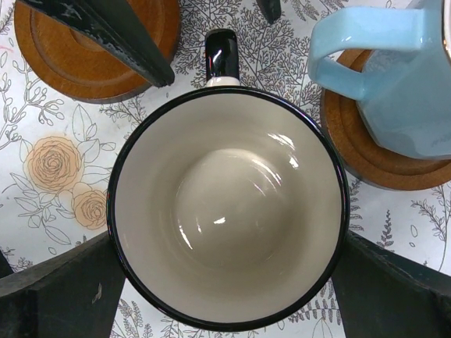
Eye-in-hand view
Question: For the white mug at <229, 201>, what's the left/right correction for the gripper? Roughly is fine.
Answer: right 1 mm

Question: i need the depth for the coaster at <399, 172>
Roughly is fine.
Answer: 216 mm

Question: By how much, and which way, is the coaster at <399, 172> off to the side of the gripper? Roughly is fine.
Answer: right 110 mm

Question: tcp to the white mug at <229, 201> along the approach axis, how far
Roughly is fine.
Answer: 9 mm

